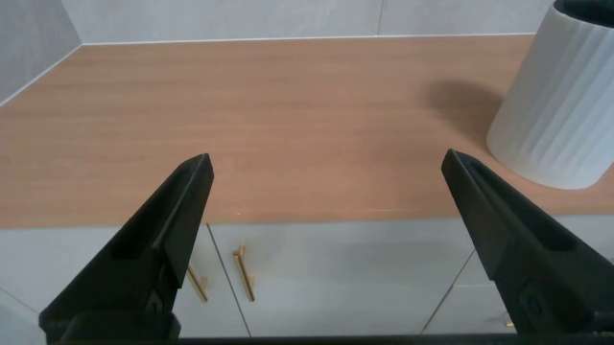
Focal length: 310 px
The estimated distance from the surface at x=472, y=288 to the surface at x=64, y=39 is 100.4 cm.
The surface at x=342, y=319 sits deeper in the scene than the surface at x=119, y=106, by 10.8 cm.
The distance from the camera to the surface at x=413, y=267 comes out to 47.0 cm.
